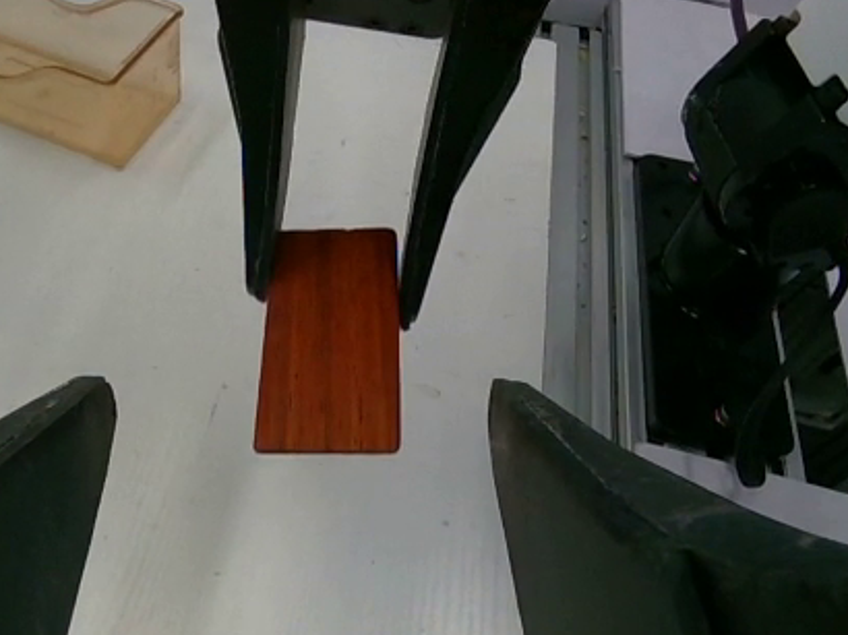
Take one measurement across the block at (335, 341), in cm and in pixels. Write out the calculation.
Physical span ≈ 3.0 cm
Edge pixels: (263, 341), (398, 341)
Apparent span = 398 − 263 = 135 px
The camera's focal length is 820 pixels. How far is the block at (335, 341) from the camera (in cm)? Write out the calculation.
Distance = focal length × physical span / apparent span = 820 × 3.0 / 135 = 18.2 cm
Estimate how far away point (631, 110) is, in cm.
54.0
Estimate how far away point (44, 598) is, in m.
0.118
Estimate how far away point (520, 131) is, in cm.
52.4
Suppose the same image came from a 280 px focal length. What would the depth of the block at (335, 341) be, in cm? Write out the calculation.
Distance = focal length × physical span / apparent span = 280 × 3.0 / 135 = 6.2 cm
